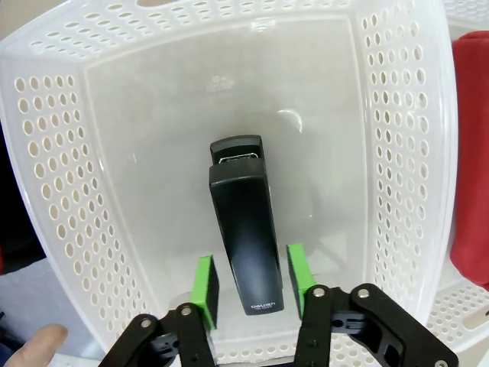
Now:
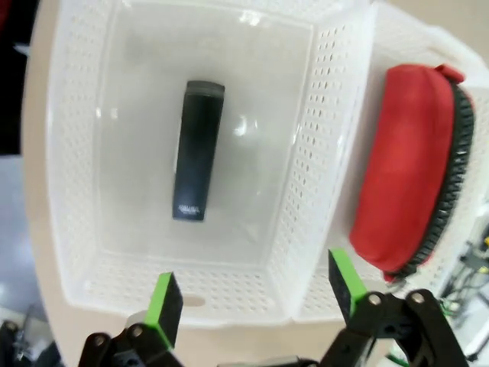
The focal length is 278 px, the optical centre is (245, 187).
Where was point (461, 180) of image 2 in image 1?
out of view
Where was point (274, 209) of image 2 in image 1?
[361, 254]
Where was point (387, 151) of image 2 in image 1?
[482, 154]
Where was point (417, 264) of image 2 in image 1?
out of view
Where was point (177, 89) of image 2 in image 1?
[201, 154]
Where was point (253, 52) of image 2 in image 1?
[281, 73]
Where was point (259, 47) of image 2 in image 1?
[287, 64]
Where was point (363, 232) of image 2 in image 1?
[466, 252]
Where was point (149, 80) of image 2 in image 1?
[162, 154]
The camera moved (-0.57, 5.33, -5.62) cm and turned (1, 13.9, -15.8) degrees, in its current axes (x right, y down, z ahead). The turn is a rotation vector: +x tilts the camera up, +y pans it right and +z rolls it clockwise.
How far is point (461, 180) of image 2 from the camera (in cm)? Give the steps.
Same point in image 1: out of view, so can't triangulate
Depth by eye ~ 18.2 cm
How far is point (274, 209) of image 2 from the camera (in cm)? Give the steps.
Same point in image 1: (361, 254)
Lens distortion: too large to triangulate
Depth by eye ~ 27.9 cm
